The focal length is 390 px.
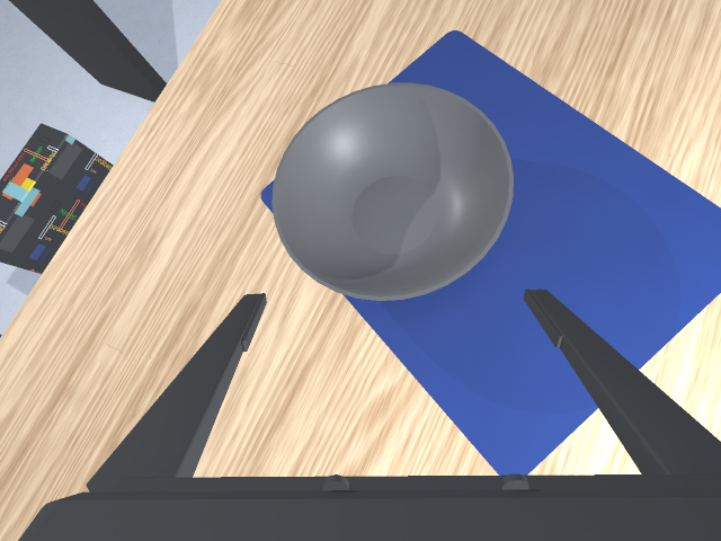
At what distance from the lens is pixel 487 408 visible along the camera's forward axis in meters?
0.297

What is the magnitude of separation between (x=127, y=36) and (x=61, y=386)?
1.990 meters

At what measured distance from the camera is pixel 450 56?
39.7 centimetres

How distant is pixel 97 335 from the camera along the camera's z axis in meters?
0.380

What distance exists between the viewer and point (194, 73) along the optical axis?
1.502 feet

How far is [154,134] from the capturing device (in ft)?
1.449

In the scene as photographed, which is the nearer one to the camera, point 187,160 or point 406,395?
point 406,395

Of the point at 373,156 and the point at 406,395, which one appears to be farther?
the point at 373,156

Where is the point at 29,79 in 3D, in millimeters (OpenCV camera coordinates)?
(-1541, -890, 1821)

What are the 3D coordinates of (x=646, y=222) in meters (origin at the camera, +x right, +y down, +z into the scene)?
(0.230, -0.039, 0.315)

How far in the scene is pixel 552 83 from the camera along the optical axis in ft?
1.203

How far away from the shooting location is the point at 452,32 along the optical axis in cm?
40.5

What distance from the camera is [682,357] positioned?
11.15 inches

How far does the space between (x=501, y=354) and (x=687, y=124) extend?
25.4 centimetres

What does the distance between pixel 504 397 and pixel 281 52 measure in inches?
16.62

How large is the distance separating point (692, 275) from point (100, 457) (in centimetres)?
50.9

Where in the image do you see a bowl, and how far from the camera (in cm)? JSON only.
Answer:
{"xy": [392, 192], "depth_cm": 36.0}

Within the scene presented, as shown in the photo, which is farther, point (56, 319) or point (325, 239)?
point (56, 319)
